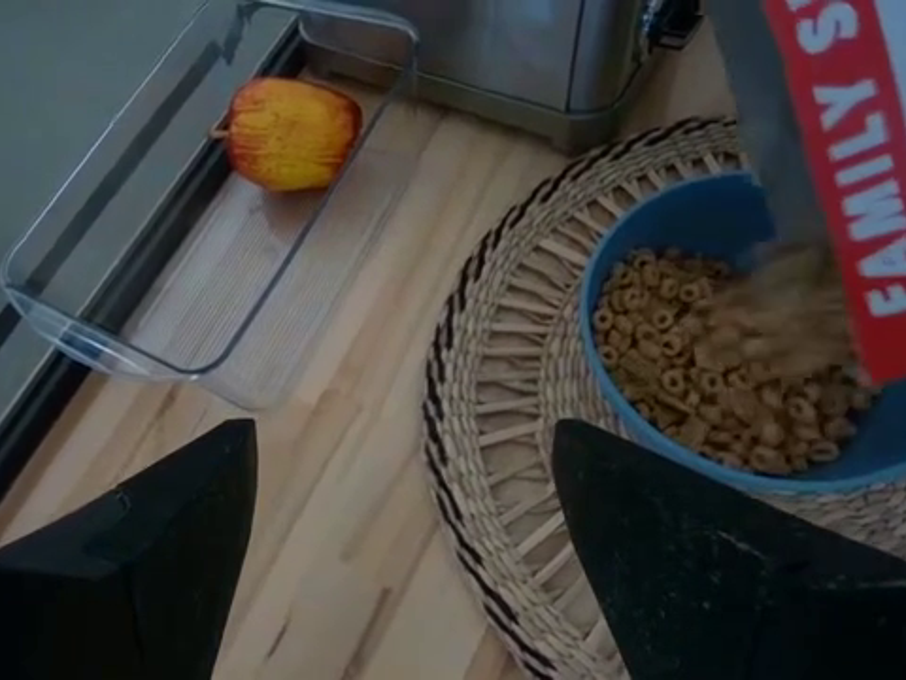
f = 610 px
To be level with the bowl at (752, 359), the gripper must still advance 15 cm.
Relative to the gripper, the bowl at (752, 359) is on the right.
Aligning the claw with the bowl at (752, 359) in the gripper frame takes 16 cm to the right and 4 cm down.
